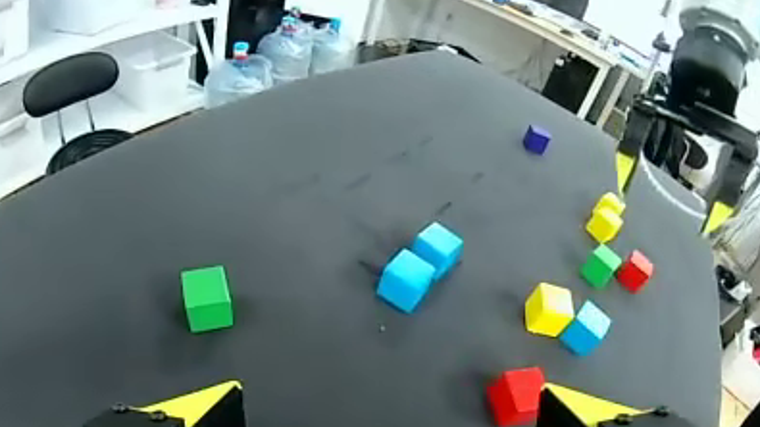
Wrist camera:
Prompt: the blue cube @ [406, 276] how wide
Reply in plain English.
Response: In reality, the blue cube @ [406, 276] is 3 cm wide.

Prompt: what is distance between the blue cube @ [406, 276] and the red cube @ [514, 395]
Reply in plain English.
Response: The 3D distance between the blue cube @ [406, 276] and the red cube @ [514, 395] comes to 11 cm.

Prompt: Work out which of the red cube @ [514, 395] and the yellow cube @ [549, 308] is closer to the camera. Reply in plain English.
Response: Between the red cube @ [514, 395] and the yellow cube @ [549, 308], the one closer to the camera is the red cube.

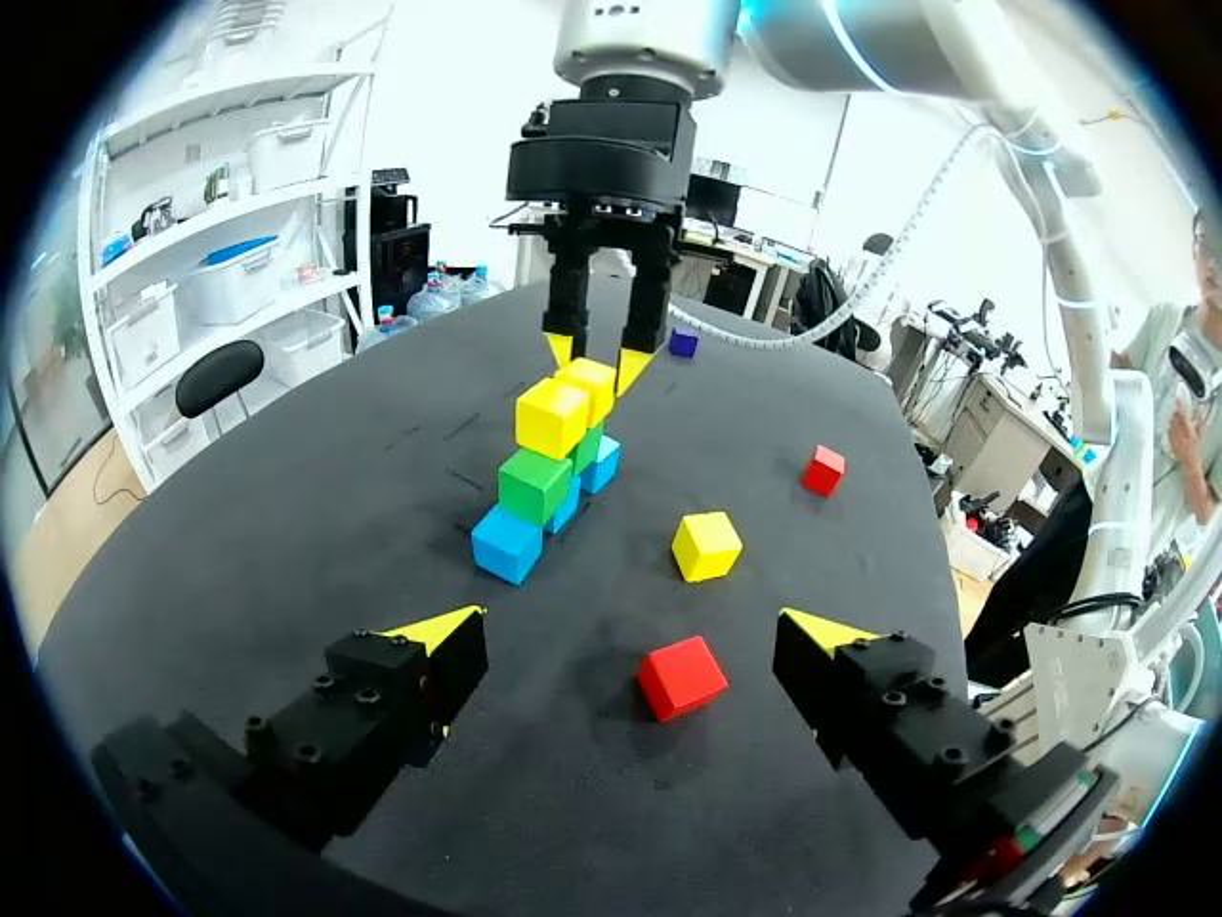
Prompt: what is distance between the red cube @ [680, 677] and the green cube @ [531, 482]
Reply in plain English.
Response: The 3D distance between the red cube @ [680, 677] and the green cube @ [531, 482] comes to 12 cm.

Prompt: Work out which of the green cube @ [531, 482] and the red cube @ [680, 677] is closer to the camera. Reply in plain English.
Response: Between the green cube @ [531, 482] and the red cube @ [680, 677], the one closer to the camera is the red cube.

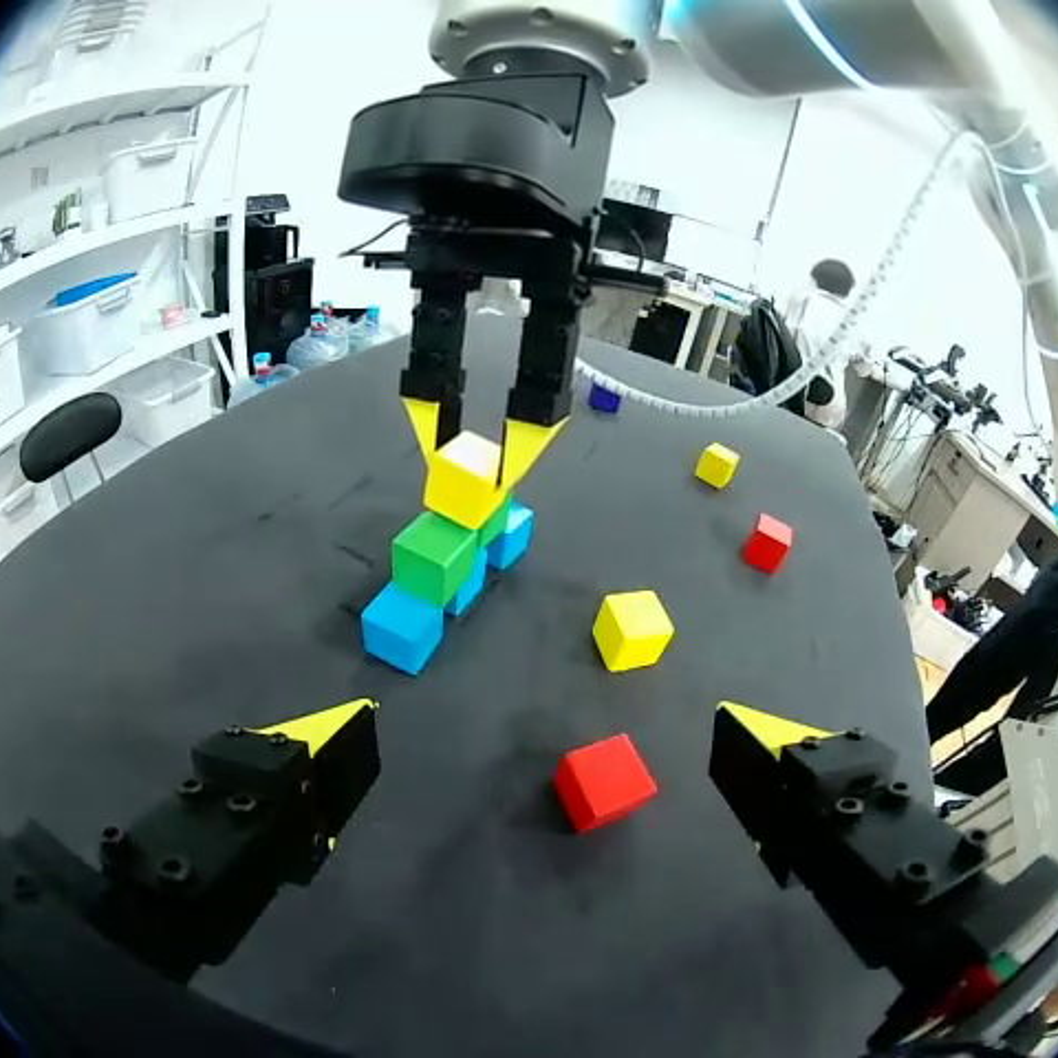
Prompt: what is distance between the blue cube @ [402, 629] and the red cube @ [602, 776]
Reply in plain English.
Response: The 3D distance between the blue cube @ [402, 629] and the red cube @ [602, 776] comes to 11 cm.

Prompt: Work out which of the red cube @ [602, 776] and the blue cube @ [402, 629] is closer to the camera. Reply in plain English.
Response: Between the red cube @ [602, 776] and the blue cube @ [402, 629], the one closer to the camera is the red cube.

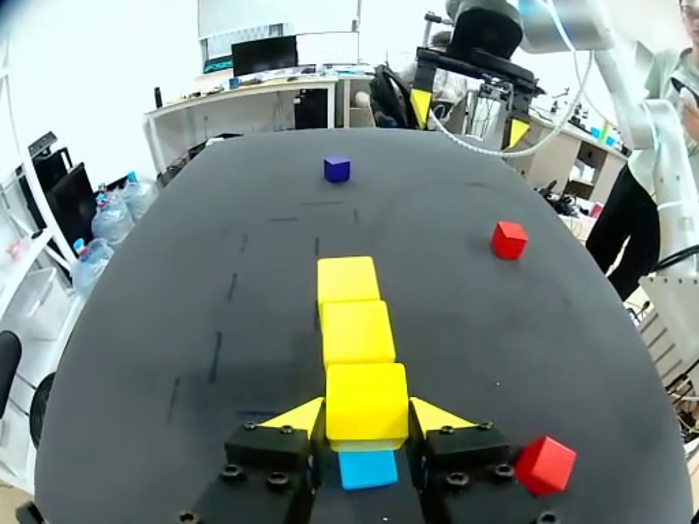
Prompt: what is distance between the small purple cube @ [336, 167] and the yellow cube @ [367, 395]
Reply in plain English.
Response: The 3D distance between the small purple cube @ [336, 167] and the yellow cube @ [367, 395] comes to 36 cm.

Prompt: Work out which of the yellow cube @ [367, 395] and the blue cube @ [370, 470] is closer to the camera. Reply in plain English.
Response: Between the yellow cube @ [367, 395] and the blue cube @ [370, 470], the one closer to the camera is the yellow cube.

